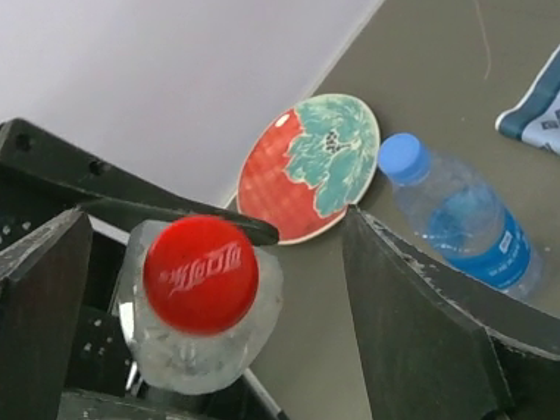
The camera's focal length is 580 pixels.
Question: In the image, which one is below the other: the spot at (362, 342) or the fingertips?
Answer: The spot at (362, 342).

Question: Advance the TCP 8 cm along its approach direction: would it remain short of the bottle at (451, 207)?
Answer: Yes.

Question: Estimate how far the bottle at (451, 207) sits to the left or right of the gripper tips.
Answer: 16.3 cm to the right.

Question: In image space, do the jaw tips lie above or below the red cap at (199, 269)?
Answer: Above.

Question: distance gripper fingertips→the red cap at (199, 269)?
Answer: 1.3 cm.

